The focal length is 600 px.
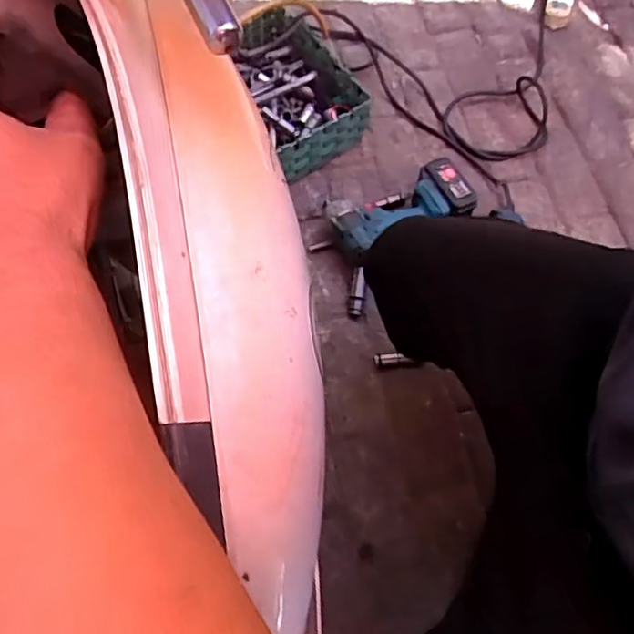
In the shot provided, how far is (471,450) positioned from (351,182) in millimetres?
531

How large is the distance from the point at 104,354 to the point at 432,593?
2.441 ft

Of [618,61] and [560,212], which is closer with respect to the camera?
[560,212]

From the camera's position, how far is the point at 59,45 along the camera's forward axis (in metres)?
0.32

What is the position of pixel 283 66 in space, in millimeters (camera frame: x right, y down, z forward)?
(-65, -490, 1173)

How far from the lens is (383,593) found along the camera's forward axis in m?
0.83

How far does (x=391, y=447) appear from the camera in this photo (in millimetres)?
931

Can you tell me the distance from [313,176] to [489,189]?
0.33 meters

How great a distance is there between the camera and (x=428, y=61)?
1300 mm

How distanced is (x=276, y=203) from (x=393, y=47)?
1094 millimetres

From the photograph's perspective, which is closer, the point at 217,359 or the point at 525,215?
the point at 217,359

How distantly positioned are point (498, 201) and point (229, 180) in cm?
89.5

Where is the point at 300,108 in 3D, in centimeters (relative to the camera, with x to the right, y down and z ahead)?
(-3.2, -39.7, 114.8)

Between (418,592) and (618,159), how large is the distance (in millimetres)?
905

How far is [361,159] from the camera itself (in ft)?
3.79

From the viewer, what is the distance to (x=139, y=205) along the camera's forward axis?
26.8 cm

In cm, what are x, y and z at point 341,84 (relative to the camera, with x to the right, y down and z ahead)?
(4.6, -44.7, 115.6)

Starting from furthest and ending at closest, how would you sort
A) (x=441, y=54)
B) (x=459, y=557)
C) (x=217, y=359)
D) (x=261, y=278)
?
(x=441, y=54), (x=459, y=557), (x=261, y=278), (x=217, y=359)

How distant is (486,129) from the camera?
4.025ft

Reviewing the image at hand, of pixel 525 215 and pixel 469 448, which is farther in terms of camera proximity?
pixel 525 215

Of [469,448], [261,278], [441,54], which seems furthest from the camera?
[441,54]

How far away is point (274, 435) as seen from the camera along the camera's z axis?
29.3 cm

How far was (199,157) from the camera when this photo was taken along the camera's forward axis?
1.058 feet
